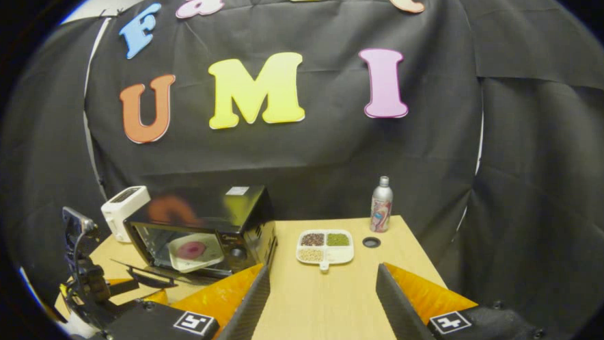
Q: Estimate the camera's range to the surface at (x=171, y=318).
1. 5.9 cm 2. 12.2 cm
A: 1. 5.9 cm
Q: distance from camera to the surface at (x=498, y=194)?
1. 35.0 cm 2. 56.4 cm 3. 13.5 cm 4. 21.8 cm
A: 2. 56.4 cm
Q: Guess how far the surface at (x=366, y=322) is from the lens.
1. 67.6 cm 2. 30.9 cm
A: 2. 30.9 cm
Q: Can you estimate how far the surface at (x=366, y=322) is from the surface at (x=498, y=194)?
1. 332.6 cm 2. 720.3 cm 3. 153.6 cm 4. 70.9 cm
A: 4. 70.9 cm
